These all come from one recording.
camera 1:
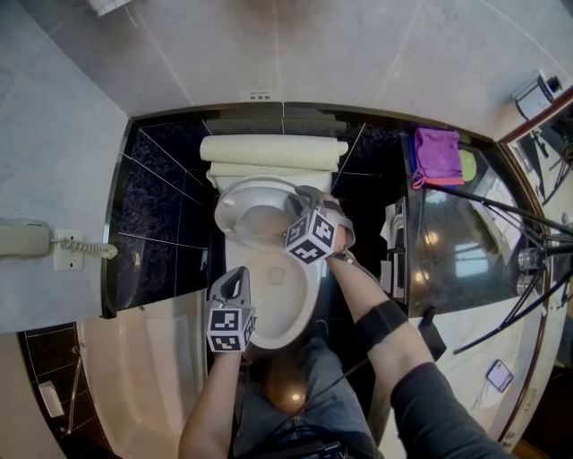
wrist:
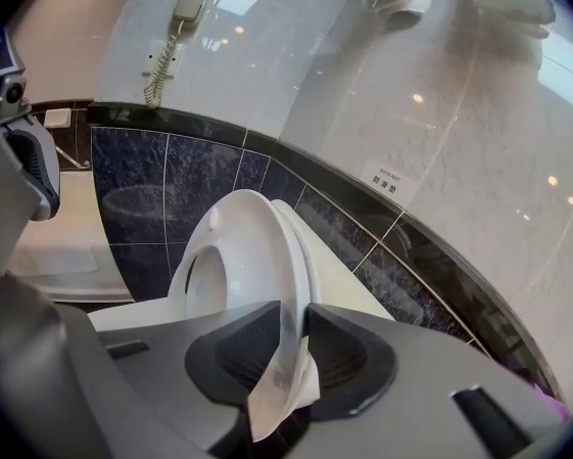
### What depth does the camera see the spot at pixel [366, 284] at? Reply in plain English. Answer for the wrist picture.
The estimated depth of the spot at pixel [366, 284] from the camera is 10.4 inches.

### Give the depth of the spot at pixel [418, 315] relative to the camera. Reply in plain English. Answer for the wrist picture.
From where the picture was taken, the spot at pixel [418, 315] is about 7.3 inches away.

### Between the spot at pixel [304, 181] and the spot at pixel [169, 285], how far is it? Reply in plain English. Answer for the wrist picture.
The straight-line distance between the spot at pixel [169, 285] and the spot at pixel [304, 181] is 32.4 inches.

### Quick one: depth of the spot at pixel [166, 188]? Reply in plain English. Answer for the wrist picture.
Looking through the camera, the spot at pixel [166, 188] is about 16.5 inches away.

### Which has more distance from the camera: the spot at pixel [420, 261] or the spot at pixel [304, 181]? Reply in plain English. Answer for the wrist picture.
Between the spot at pixel [304, 181] and the spot at pixel [420, 261], the greater distance from the camera belongs to the spot at pixel [304, 181].

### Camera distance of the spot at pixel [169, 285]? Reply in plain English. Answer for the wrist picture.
The spot at pixel [169, 285] has a depth from the camera of 26.3 inches.

